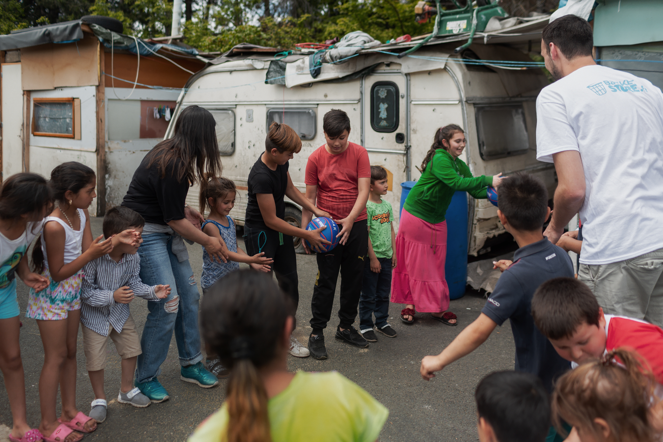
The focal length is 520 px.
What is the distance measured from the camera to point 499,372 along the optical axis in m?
1.71

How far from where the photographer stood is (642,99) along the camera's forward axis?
244 centimetres

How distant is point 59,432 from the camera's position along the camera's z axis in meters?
3.00

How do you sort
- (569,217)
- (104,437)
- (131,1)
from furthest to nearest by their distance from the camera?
(131,1) → (104,437) → (569,217)

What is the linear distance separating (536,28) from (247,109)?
4247 mm

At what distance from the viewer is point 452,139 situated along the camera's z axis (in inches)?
180

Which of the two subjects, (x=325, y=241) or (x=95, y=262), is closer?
(x=95, y=262)

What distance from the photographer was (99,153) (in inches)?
388

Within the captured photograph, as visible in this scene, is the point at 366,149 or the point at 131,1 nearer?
the point at 366,149

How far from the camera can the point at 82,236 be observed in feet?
10.2

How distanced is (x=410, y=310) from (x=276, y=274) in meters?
1.58

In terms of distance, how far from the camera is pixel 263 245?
3994 millimetres

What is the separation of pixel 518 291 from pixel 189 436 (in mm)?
2207

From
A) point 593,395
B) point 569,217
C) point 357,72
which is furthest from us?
point 357,72

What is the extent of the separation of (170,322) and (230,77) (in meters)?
5.58

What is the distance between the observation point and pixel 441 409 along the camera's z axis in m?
3.51

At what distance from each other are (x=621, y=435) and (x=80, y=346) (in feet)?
14.1

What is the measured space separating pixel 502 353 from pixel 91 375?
124 inches

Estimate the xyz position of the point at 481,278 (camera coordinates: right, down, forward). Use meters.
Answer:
(1.68, 0.64, 5.84)

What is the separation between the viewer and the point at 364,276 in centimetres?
464

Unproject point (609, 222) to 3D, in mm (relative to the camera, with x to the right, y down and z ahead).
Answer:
(1274, 5, 2395)

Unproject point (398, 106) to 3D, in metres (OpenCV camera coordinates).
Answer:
(0.81, -1.40, 6.38)

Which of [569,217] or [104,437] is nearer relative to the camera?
[569,217]
